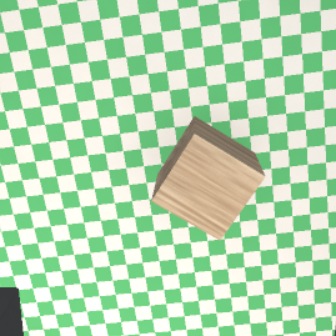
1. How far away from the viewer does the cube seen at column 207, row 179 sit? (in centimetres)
~22.5 cm.
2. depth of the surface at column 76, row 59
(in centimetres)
~25.1 cm.
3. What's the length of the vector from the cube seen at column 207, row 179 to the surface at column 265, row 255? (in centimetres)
~8.6 cm.
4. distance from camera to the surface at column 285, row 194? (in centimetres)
~27.0 cm.
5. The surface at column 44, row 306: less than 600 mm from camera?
Yes.
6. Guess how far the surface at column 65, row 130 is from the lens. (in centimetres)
~26.5 cm.
